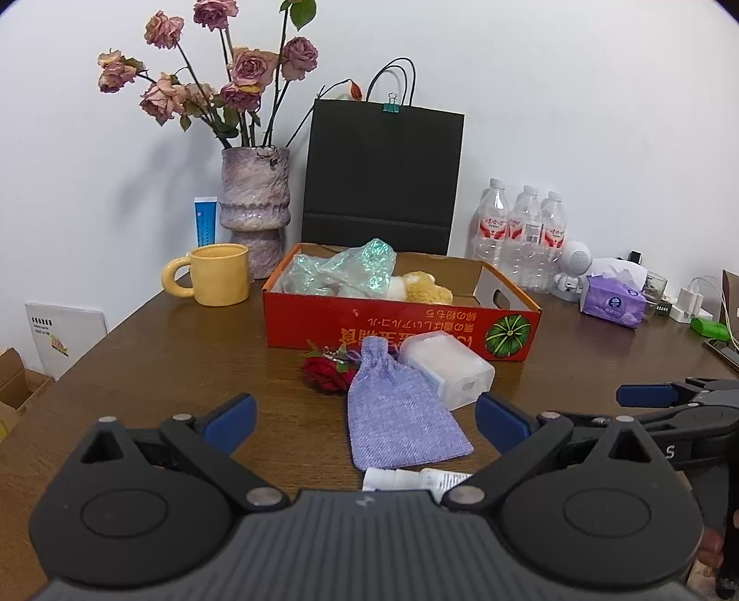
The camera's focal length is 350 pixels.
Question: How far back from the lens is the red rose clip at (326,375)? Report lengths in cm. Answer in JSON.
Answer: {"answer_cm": 30.2}

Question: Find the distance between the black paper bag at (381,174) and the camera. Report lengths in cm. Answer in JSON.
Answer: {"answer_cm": 53.1}

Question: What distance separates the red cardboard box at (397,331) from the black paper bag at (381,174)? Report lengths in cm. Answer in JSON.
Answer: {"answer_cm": 28.6}

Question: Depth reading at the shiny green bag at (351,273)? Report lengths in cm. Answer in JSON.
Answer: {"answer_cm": 40.8}

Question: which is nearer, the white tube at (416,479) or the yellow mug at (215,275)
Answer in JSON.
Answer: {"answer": "white tube"}

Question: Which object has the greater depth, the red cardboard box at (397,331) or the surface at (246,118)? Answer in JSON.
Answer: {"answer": "surface at (246,118)"}

